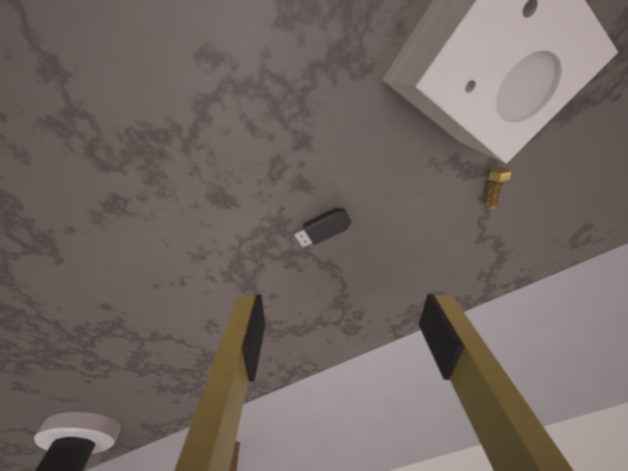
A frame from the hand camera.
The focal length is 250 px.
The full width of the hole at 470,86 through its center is 0.2 inches.
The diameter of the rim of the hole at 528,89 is 1.1 inches.
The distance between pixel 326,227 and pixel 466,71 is 4.7 inches.
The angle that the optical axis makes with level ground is 55 degrees.
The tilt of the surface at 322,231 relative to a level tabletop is 0 degrees.
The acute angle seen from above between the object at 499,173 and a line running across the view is 80 degrees.
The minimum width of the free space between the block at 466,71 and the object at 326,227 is 3.1 inches.
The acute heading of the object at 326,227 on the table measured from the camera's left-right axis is 27 degrees.
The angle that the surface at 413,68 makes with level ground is 90 degrees.
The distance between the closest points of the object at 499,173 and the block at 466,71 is 1.4 inches.
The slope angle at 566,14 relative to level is 0 degrees.
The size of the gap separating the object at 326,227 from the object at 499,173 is 4.1 inches.
